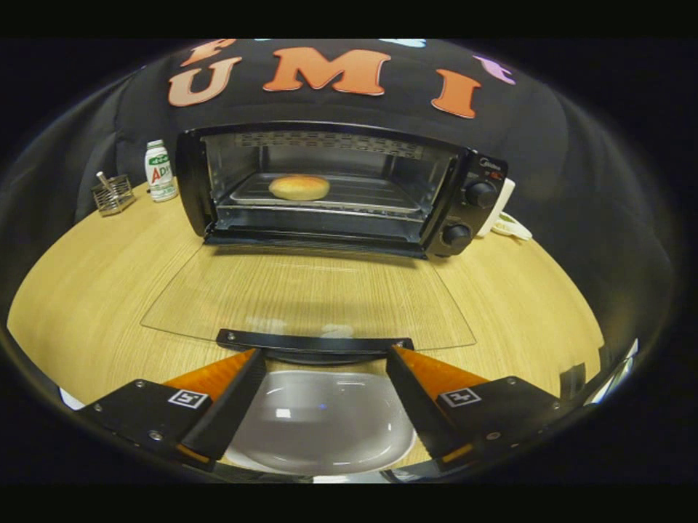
Operator: How far from the camera would you say the point at (x=467, y=357) is? Roughly is fine.
Robot: about 204 millimeters
Operator: Along the viewing direction, how far away is the point at (x=219, y=258)? Roughly is fine.
Robot: about 279 millimeters
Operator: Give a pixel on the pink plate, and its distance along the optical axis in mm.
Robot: no pink plate in view
Operator: Where in the image do you see the glossy white plate, and how far from the camera (in mm)?
Robot: (x=321, y=421), 133 millimeters
